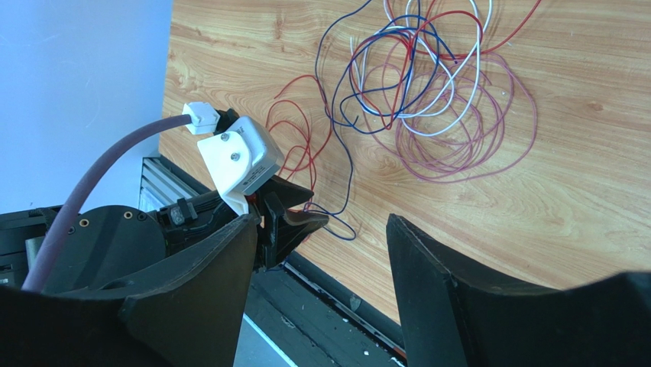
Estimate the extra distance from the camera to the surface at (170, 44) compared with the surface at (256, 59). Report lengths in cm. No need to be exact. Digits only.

16

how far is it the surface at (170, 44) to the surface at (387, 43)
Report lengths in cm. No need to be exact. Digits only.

49

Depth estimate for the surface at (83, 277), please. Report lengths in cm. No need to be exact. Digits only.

18

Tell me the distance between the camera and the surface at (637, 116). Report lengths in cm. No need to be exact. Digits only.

23

